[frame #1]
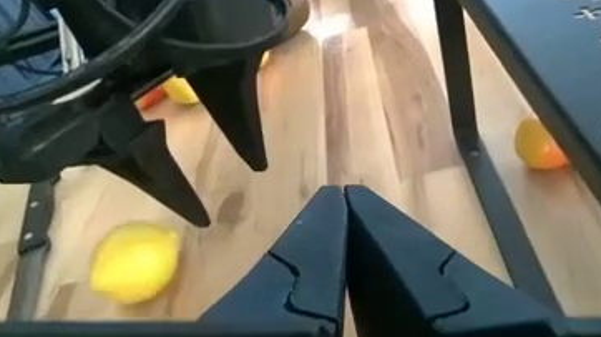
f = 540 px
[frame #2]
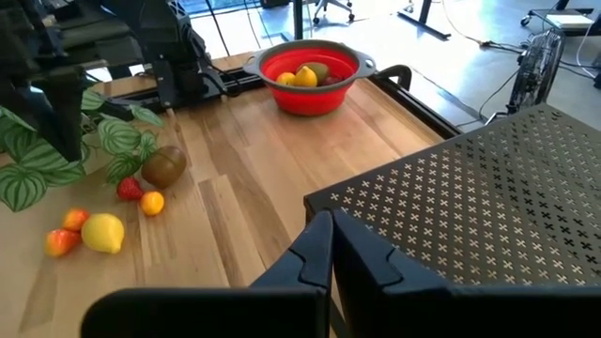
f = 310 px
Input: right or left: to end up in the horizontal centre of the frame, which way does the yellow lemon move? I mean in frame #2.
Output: Right.
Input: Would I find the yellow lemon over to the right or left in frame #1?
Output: Left.
